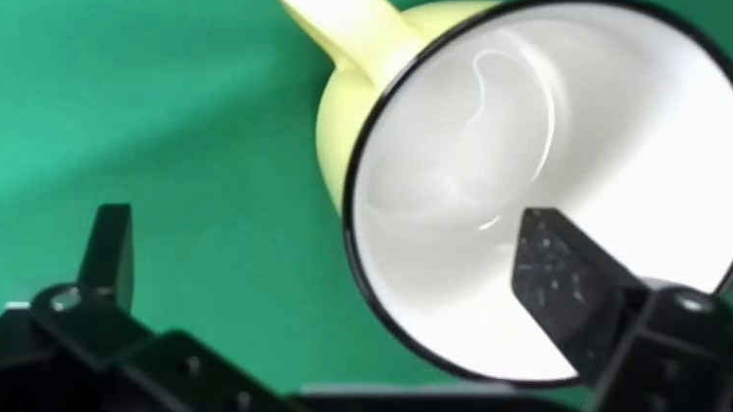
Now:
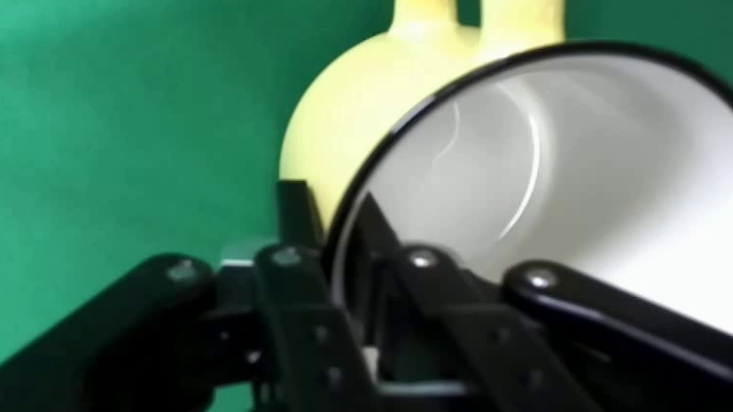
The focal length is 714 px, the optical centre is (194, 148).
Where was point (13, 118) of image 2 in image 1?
[143, 210]
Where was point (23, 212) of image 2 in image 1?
[163, 288]
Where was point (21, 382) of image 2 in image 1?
on the gripper
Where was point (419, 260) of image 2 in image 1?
on the gripper
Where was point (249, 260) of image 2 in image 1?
on the gripper
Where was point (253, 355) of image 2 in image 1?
on the gripper
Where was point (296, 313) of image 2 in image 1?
on the gripper
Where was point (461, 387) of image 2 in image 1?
on the gripper
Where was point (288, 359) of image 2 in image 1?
on the gripper
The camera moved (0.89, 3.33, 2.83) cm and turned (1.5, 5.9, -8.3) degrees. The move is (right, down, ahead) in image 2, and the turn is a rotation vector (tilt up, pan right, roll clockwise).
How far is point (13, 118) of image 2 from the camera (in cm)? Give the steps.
Match in image 1: (143, 210)
Lens distortion: small
With the camera's turn undone = (143, 210) rotated by (-1.5, -5.9, 8.3) degrees = (58, 216)
Parallax in y = 216 − 118 = 98 px
Pixels from centre = 216 − 148 = 68 px
Depth = (focal length × move down − pixels from centre × move ahead) ÷ parallax = (714 × 3.33 − 68 × 2.83) ÷ 98 = (2377.62 − 192.44) ÷ 98 = 2185.18 ÷ 98 = 22.3 cm
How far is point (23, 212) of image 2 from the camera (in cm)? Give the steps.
Match in image 1: (163, 288)
Lens distortion: small
With the camera's turn undone = (163, 288) rotated by (-1.5, -5.9, 8.3) degrees = (67, 298)
Parallax in y = 298 − 212 = 86 px
Pixels from centre = 298 − 148 = 150 px
Depth = (focal length × move down − pixels from centre × move ahead) ÷ parallax = (714 × 3.33 − 150 × 2.83) ÷ 86 = (2377.62 − 424.5) ÷ 86 = 1953.12 ÷ 86 = 22.7 cm
